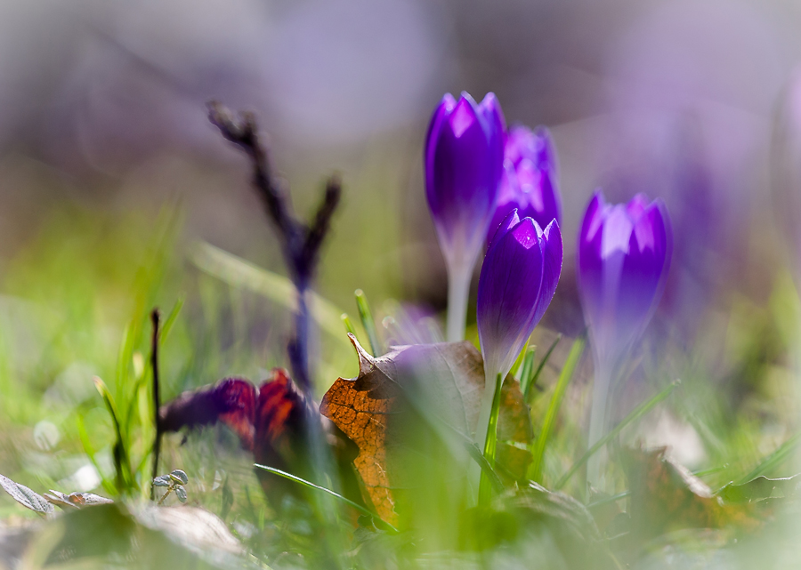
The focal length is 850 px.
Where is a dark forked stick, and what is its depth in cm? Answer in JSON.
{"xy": [286, 227], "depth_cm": 31.1}
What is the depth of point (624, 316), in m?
0.27
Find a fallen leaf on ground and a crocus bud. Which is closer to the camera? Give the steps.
Fallen leaf on ground: at (414, 403), depth: about 24.5 cm
Crocus bud: at (464, 188), depth: about 27.1 cm
Depths: 24.5 < 27.1
Answer: fallen leaf on ground
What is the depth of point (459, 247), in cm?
28.4
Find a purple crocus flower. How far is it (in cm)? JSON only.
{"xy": [620, 287], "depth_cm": 26.8}
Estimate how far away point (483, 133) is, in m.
0.26
